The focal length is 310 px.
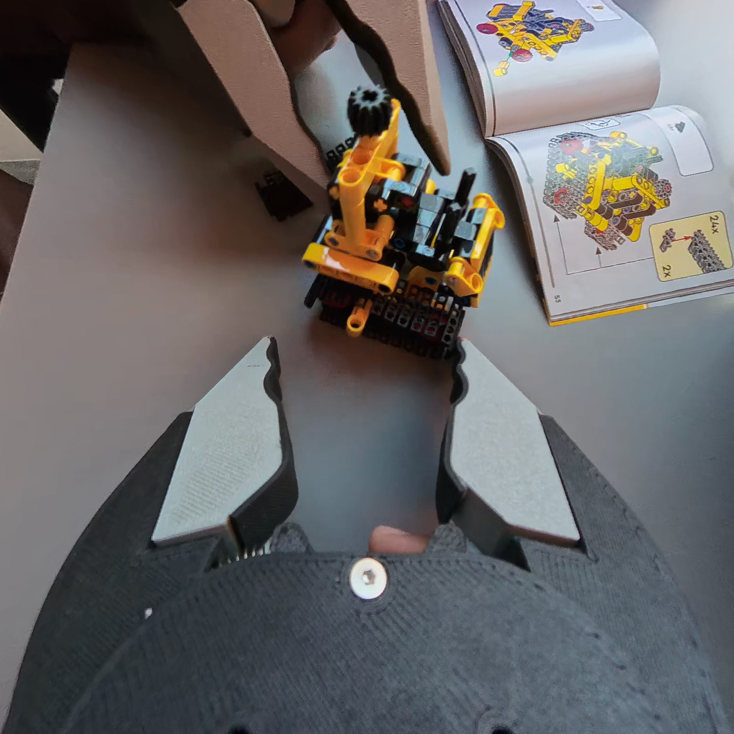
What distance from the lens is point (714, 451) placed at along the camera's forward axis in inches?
5.42

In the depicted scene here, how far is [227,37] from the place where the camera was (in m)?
0.114

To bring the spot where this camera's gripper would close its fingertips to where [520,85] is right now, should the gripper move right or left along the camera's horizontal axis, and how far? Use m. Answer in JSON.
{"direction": "right", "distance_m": 0.087}

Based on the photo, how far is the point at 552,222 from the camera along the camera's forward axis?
0.154m

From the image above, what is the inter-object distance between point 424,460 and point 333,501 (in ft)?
0.148

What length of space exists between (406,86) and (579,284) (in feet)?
0.394

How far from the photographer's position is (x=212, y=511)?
6.3 cm

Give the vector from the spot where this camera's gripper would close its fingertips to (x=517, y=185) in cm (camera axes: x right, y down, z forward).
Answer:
(7.8, -7.9, 0.5)

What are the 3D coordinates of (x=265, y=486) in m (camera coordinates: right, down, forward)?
(-0.022, 0.026, 0.068)

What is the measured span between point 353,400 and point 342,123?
0.554ft

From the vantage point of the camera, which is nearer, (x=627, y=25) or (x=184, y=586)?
(x=184, y=586)

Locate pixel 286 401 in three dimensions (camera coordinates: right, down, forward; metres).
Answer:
(-0.039, 0.017, 0.149)

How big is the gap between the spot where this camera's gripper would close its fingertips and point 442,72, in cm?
18.4

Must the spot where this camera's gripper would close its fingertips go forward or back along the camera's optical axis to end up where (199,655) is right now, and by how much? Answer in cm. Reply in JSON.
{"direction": "back", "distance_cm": 11.1}

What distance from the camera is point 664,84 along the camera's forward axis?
0.188m

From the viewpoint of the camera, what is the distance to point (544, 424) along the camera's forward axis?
0.086 meters

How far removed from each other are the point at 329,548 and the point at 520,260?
0.169 metres

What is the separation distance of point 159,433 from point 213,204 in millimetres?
129

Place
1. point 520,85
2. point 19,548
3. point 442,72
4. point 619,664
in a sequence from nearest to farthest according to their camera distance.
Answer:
1. point 619,664
2. point 19,548
3. point 520,85
4. point 442,72

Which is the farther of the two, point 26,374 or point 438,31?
point 438,31

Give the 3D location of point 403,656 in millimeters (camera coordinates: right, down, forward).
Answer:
(5, 39, 42)

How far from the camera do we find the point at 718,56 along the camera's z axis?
19.1 centimetres

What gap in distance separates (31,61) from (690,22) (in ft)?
1.543

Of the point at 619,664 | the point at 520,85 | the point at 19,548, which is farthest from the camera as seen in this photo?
the point at 520,85

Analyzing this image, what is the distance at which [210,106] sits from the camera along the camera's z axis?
19.4 cm

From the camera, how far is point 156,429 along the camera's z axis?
0.483 ft

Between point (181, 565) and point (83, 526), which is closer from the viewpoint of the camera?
point (181, 565)
